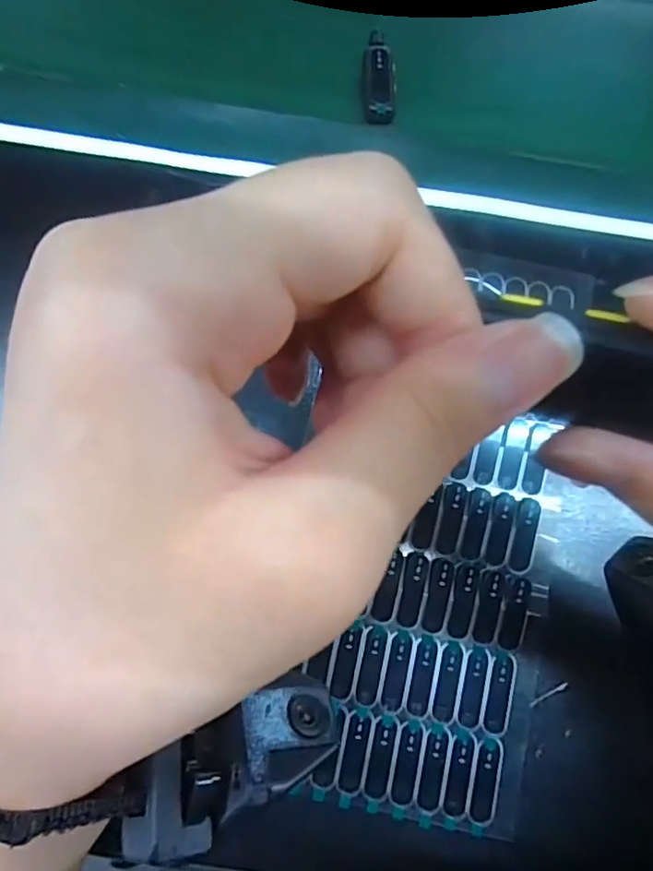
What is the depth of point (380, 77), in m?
0.327
